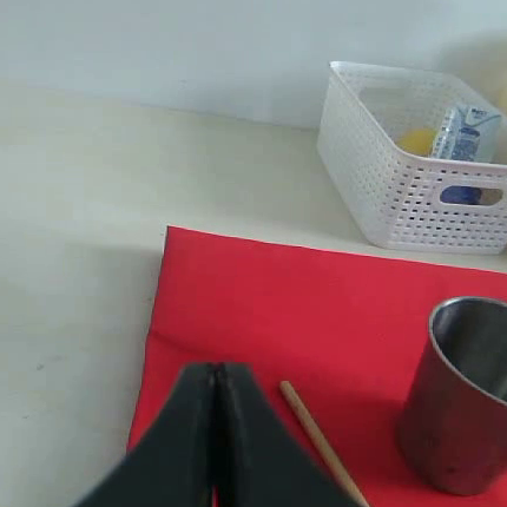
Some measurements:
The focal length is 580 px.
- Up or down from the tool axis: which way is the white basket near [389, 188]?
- down
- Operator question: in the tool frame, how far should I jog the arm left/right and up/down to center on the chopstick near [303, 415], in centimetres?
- right: 4.8 cm / down: 12.8 cm
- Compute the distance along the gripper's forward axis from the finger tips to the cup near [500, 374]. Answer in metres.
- 0.174 m
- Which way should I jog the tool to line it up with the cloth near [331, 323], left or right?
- right
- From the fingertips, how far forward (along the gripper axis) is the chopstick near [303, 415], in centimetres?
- 17.1 cm
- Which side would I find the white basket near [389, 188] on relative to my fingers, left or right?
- right
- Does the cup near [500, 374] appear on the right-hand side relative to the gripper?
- yes
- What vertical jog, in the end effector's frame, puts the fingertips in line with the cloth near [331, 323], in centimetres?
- down: 11.0 cm
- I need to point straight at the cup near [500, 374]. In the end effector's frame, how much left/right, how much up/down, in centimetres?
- right: 15.4 cm / down: 10.3 cm
